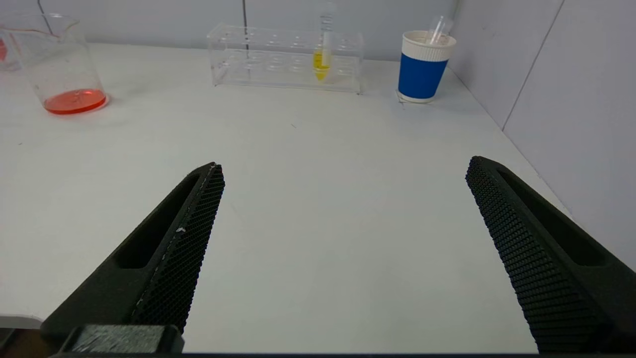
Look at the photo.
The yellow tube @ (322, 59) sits 496 mm from the camera.
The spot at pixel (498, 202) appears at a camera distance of 105 mm.
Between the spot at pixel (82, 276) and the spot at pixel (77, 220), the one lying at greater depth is the spot at pixel (77, 220).
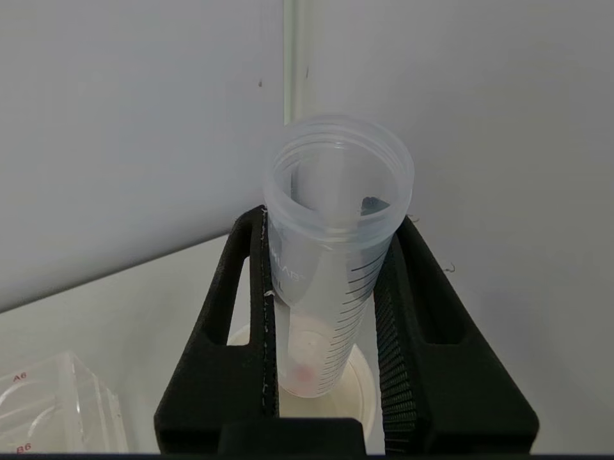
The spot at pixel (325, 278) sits 113 mm from the camera.
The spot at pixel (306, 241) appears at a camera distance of 104 mm.
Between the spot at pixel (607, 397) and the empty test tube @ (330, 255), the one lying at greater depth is the spot at pixel (607, 397).
